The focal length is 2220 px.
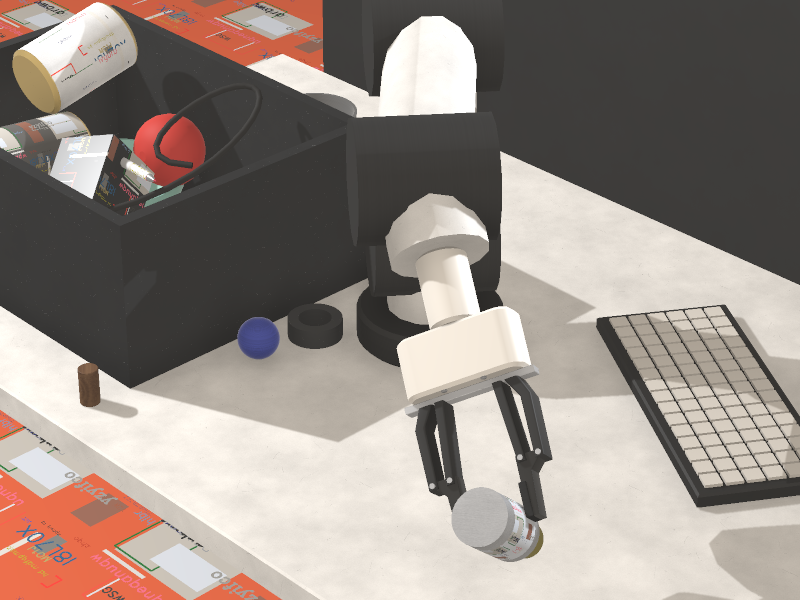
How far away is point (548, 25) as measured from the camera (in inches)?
96.54

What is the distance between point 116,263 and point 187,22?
101.46 inches

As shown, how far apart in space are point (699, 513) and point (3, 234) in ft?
2.344

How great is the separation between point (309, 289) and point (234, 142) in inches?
6.30

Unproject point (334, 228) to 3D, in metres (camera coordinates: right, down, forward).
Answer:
(-0.064, -0.069, 2.156)

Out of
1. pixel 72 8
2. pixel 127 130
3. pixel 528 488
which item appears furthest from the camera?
pixel 72 8

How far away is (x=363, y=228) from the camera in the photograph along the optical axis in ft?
5.824

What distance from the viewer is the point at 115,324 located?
2.019 meters

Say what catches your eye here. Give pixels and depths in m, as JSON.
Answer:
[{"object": "cylinder", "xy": [89, 385], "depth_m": 2.001}]

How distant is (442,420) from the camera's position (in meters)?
1.737

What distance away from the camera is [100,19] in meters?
2.256

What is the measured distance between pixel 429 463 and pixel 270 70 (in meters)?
1.013

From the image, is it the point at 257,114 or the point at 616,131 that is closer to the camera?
the point at 257,114

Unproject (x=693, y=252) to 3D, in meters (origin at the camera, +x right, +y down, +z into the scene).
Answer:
(0.300, -0.049, 2.270)

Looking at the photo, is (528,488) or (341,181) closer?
(528,488)

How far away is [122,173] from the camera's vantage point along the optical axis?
2.150 metres

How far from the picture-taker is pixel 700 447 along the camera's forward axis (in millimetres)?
1936

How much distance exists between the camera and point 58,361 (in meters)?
2.080
